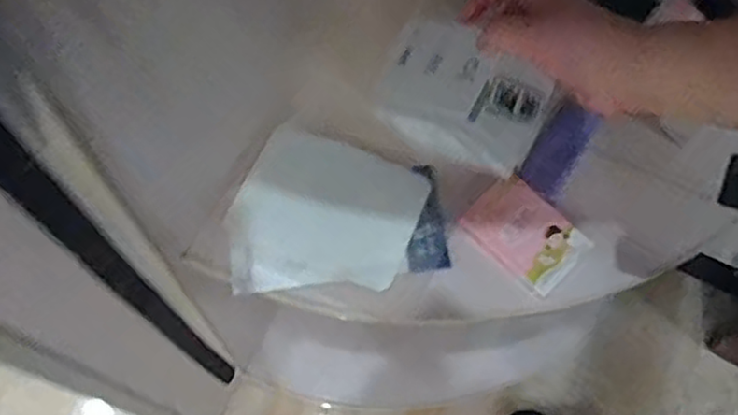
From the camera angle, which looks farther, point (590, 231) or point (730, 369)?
point (730, 369)

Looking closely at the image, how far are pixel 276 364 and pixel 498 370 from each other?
1.215ft

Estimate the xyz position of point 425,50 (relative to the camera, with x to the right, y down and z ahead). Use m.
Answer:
(0.039, -0.108, 0.471)

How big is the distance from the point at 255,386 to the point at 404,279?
0.626 m

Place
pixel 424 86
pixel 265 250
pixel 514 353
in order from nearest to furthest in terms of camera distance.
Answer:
pixel 424 86
pixel 265 250
pixel 514 353

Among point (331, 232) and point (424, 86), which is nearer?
point (424, 86)

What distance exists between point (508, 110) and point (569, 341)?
0.835 metres

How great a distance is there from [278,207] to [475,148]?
0.655 feet

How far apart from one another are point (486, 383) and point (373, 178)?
66.2cm

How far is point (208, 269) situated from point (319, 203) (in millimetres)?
111

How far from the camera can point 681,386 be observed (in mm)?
1168

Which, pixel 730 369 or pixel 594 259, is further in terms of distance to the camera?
pixel 730 369

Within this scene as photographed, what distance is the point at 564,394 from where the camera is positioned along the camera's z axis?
45.57 inches

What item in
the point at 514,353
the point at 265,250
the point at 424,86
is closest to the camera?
the point at 424,86

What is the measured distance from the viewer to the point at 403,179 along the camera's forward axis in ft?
1.971

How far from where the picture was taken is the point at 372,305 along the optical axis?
22.25 inches

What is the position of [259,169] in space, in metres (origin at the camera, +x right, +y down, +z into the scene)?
(-0.094, -0.032, 0.584)

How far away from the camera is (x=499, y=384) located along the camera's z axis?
114.3 cm

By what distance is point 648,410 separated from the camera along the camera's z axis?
1.159 meters

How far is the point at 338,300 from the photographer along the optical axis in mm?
567

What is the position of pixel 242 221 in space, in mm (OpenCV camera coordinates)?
(-106, 11, 571)

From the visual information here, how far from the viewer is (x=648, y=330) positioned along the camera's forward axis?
1.192 m

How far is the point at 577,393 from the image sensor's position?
1.158 metres
